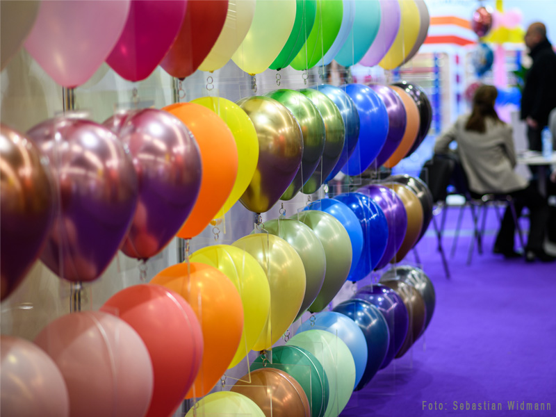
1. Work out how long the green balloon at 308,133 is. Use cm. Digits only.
30
